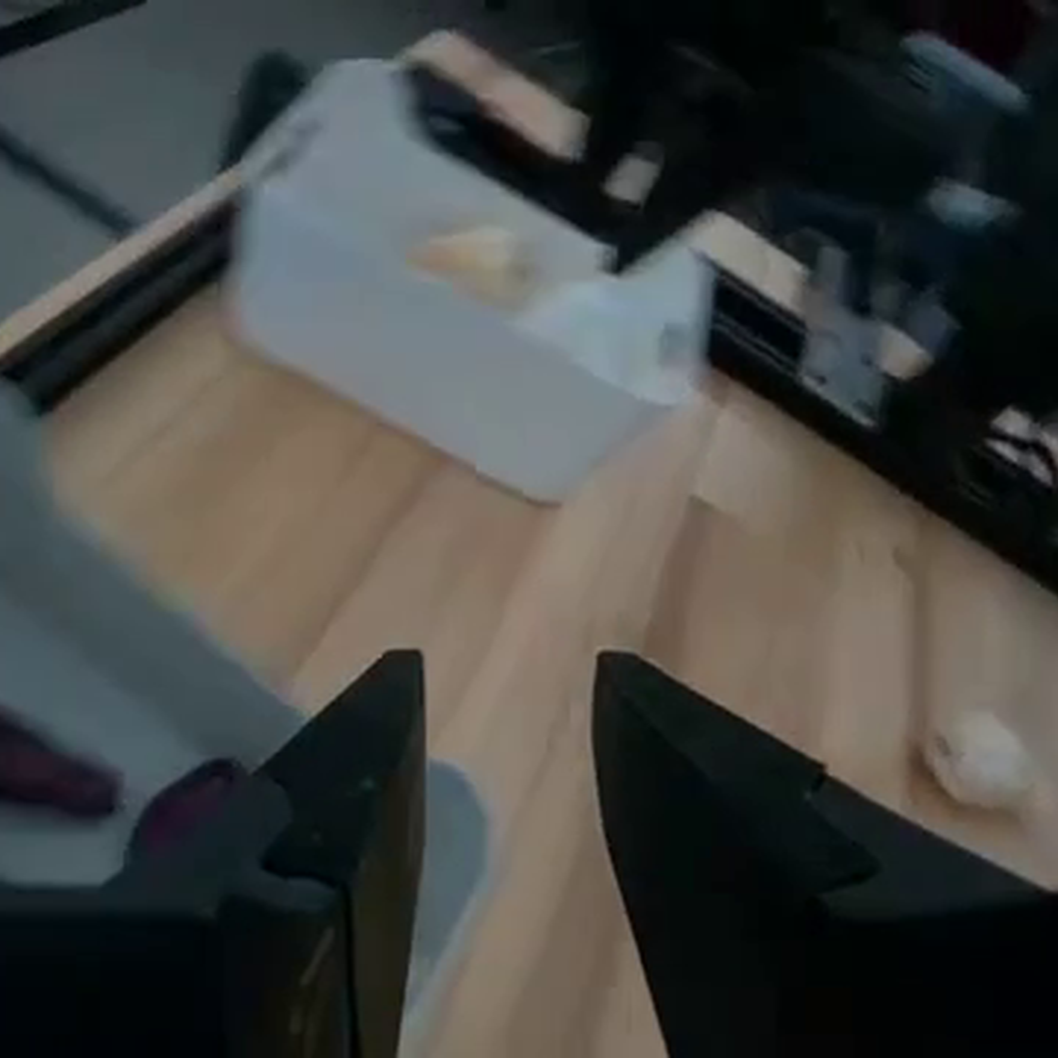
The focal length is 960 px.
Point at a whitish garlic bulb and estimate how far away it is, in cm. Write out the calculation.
Position in the image: (980, 765)
Edges: (940, 722), (1025, 808)
Span in the image = √((1025 - 940)² + (808 - 722)²) = 121 px
True span ≈ 5.1 cm
Distance = focal length · true span / span in the image = 960 · 5.1 / 121 = 40.5 cm
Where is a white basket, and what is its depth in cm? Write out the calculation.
Position in the image: (530, 386)
Edges: (249, 161), (666, 414)
Span in the image = √((666 - 249)² + (414 - 161)²) = 488 px
True span ≈ 18.7 cm
Distance = focal length · true span / span in the image = 960 · 18.7 / 488 = 36.8 cm
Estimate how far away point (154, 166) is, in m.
1.795
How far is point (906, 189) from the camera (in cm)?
27.2
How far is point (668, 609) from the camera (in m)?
0.426
